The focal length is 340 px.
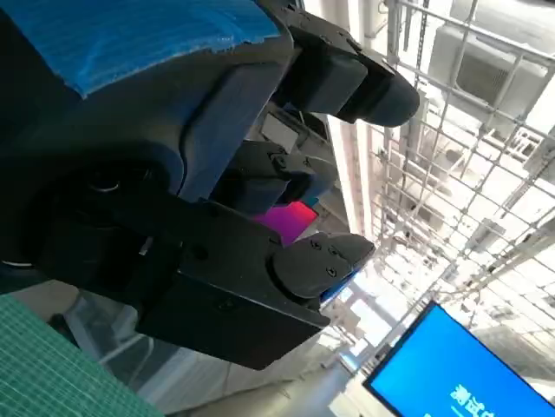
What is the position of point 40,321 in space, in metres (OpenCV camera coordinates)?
(-0.267, 0.125, 0.381)

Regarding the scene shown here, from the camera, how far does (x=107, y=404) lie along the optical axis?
359mm

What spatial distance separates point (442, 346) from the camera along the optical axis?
102.6 centimetres

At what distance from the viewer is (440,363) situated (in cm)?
101.0

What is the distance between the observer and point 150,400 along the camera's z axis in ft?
4.757

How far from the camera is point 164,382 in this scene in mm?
1455

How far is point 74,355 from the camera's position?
381 millimetres

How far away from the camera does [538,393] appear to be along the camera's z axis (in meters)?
0.954

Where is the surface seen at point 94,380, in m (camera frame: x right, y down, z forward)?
(-0.202, 0.188, 0.373)

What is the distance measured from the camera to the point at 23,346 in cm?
33.2

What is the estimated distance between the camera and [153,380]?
1449 mm
